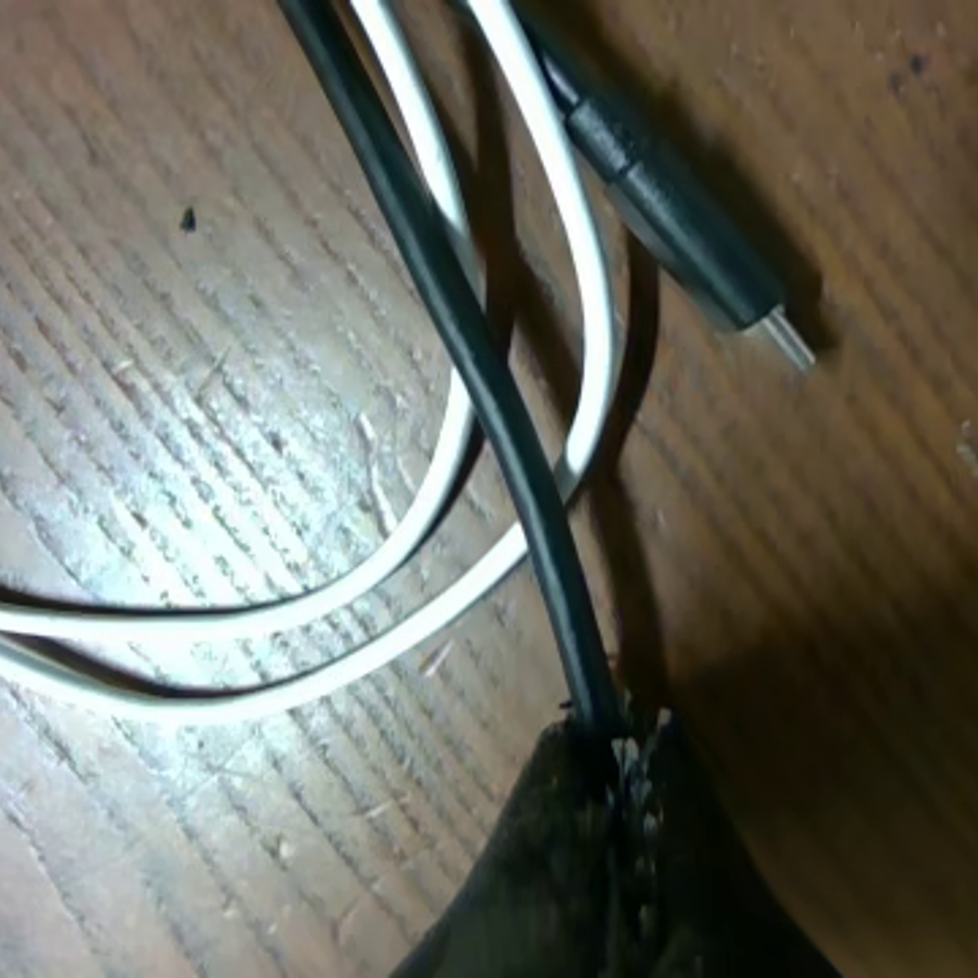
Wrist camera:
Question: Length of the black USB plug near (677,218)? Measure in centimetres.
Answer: approx. 3.9 centimetres

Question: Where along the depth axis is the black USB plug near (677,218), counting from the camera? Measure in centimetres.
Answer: approx. 8.3 centimetres

